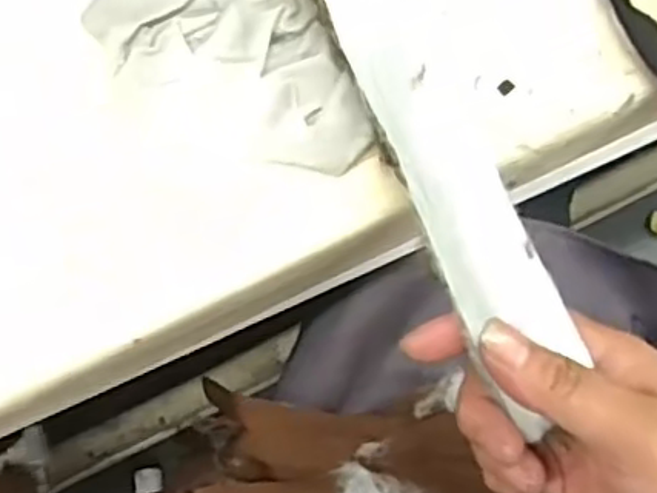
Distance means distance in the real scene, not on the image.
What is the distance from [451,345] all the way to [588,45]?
143 millimetres

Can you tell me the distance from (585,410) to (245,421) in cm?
21.0

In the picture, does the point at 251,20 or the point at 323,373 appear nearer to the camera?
the point at 251,20

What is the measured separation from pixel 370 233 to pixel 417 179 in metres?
0.037

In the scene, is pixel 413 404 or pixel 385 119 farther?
pixel 413 404

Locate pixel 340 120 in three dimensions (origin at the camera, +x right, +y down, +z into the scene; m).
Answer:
(0.005, -0.050, 0.350)

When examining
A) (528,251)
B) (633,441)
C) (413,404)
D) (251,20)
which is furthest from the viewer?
(413,404)

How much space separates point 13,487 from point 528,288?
0.325 metres

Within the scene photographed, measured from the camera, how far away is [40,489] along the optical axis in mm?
507

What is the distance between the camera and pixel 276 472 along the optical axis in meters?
0.435

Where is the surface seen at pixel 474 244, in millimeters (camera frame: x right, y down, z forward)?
(51, -1, 310)

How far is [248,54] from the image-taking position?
356 millimetres

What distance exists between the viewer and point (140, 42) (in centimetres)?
35.2

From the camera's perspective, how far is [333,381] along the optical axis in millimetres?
448

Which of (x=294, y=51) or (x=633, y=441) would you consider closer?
(x=633, y=441)

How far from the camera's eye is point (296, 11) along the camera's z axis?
36.6 centimetres

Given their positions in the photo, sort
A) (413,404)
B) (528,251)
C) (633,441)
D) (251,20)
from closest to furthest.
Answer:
(633,441)
(528,251)
(251,20)
(413,404)

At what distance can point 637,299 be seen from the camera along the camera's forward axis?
545 millimetres

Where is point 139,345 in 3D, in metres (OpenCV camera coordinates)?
(-0.074, 0.038, 0.343)

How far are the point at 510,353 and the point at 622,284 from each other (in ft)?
0.882

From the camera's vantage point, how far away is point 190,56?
35.6cm

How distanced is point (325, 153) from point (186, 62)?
0.069 m

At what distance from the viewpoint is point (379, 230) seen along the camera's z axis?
35.6 centimetres
